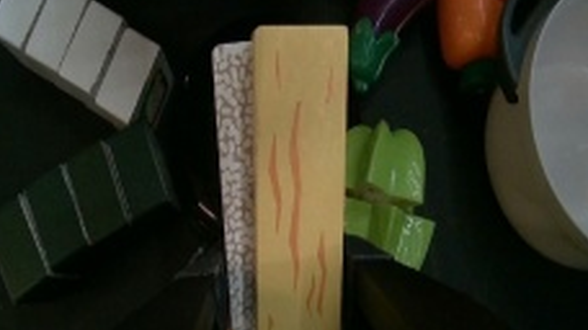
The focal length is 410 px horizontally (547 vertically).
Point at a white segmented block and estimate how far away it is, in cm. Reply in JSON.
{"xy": [86, 58], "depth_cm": 21.0}
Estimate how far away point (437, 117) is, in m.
0.248
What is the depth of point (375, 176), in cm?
19.8
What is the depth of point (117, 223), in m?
0.191
